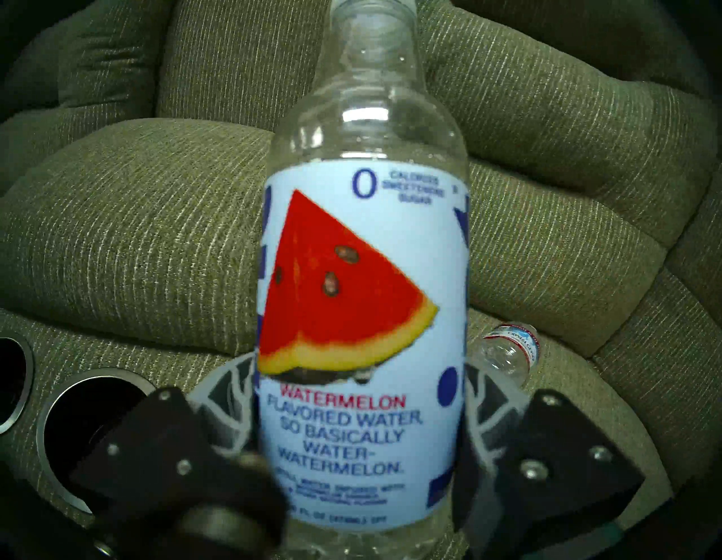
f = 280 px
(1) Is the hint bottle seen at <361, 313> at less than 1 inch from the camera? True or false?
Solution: false
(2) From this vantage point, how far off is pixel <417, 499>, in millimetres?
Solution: ~65 millimetres
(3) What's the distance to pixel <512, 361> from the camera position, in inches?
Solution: ~10.7 inches
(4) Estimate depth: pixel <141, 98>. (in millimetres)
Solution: ~394 millimetres
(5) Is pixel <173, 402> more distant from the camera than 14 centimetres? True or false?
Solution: false
